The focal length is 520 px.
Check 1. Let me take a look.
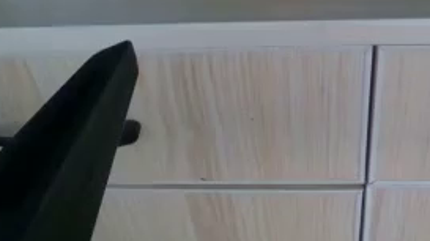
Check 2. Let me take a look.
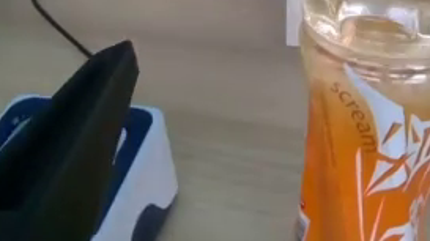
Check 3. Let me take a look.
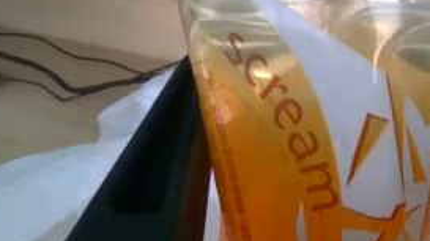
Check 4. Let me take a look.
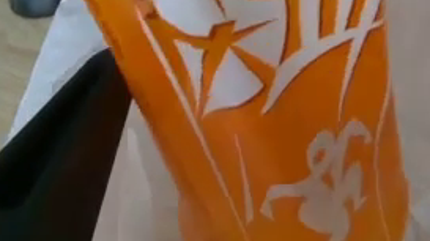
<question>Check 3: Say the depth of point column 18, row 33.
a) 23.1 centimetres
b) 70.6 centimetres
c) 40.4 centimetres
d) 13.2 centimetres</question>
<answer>b</answer>
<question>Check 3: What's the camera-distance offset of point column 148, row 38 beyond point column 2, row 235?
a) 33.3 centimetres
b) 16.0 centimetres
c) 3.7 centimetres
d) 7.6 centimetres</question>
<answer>a</answer>
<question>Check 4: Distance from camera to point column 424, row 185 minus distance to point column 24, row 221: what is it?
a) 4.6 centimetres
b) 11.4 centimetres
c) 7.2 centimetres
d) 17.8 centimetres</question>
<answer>c</answer>
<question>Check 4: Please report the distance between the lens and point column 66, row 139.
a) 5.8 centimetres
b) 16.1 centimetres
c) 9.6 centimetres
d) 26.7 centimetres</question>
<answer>c</answer>
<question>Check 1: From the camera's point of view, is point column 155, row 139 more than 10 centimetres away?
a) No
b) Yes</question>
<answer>b</answer>
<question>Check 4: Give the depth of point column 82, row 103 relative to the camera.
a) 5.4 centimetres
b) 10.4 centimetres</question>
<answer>b</answer>
